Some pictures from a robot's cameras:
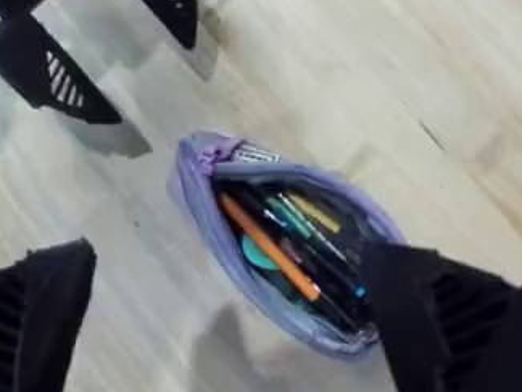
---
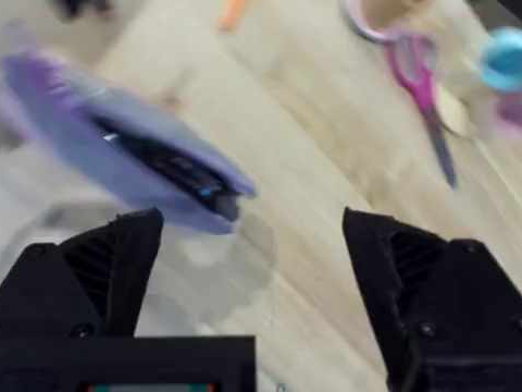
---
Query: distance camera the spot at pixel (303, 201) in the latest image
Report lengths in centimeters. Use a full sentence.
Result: The distance between the lens and the spot at pixel (303, 201) in the latest image is 44.4 cm.
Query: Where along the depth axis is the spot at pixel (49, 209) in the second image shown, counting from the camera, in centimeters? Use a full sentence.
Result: Measured from the camera, the spot at pixel (49, 209) in the second image shown is 34.5 cm away.
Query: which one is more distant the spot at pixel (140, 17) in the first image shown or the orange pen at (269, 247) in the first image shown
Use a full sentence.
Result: Seen from the camera, of the spot at pixel (140, 17) in the first image shown and the orange pen at (269, 247) in the first image shown the further one is the spot at pixel (140, 17) in the first image shown.
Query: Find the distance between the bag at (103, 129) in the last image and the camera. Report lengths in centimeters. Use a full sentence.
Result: The picture puts the bag at (103, 129) in the last image at a depth of 28.0 cm.
